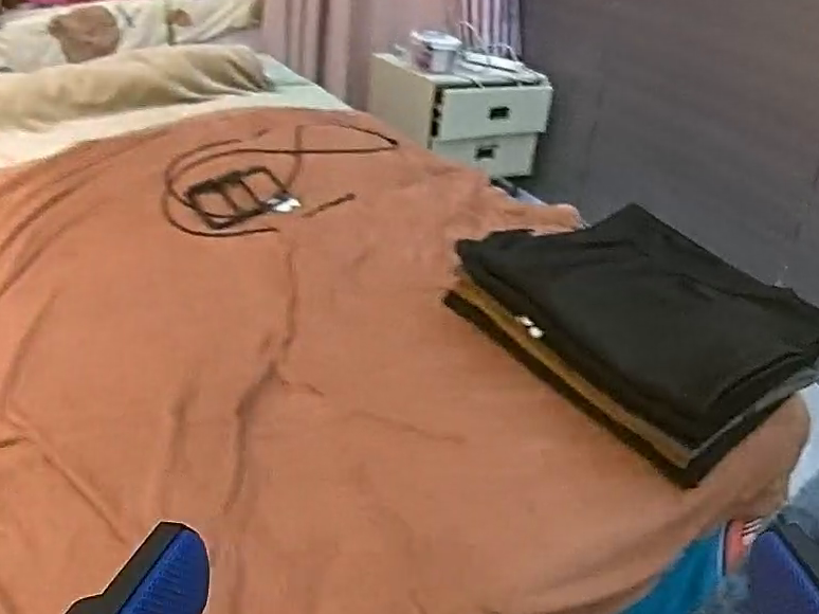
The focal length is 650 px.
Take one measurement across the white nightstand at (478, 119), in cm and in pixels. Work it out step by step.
True size ≈ 51.8 cm
Edge pixels: (369, 106), (545, 127)
Apparent size = √((545 − 369)² + (127 − 106)²) = 177 px
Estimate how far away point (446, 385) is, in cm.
60.9
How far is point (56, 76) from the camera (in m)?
1.042
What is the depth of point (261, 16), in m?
1.601
